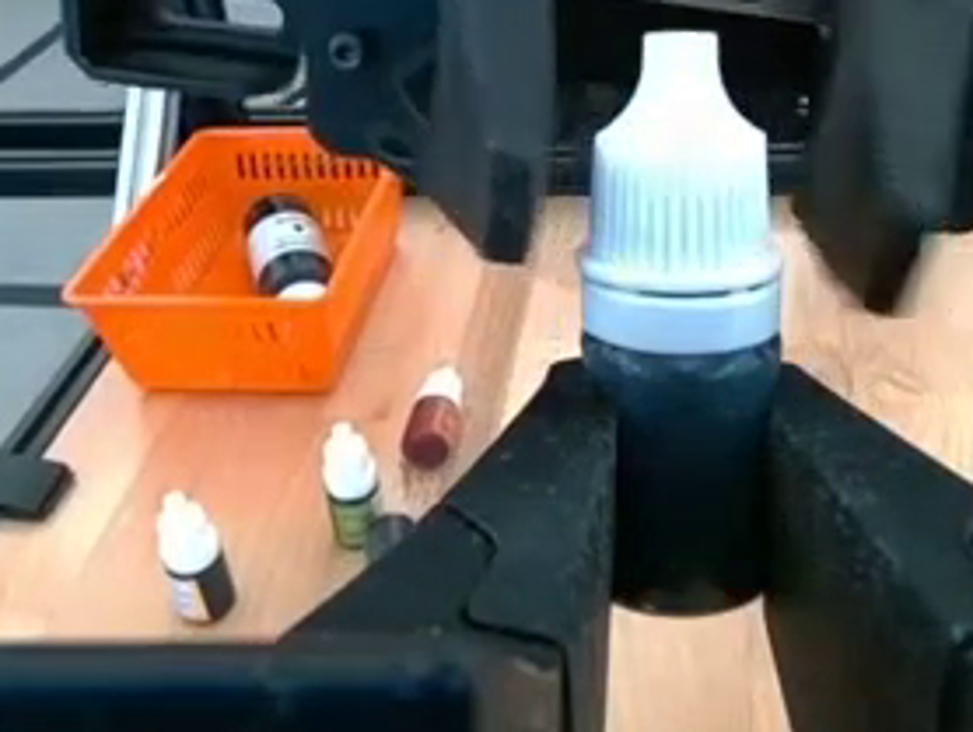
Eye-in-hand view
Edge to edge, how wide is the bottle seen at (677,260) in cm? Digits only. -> 1.6
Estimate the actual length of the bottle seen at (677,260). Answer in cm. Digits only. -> 4.9
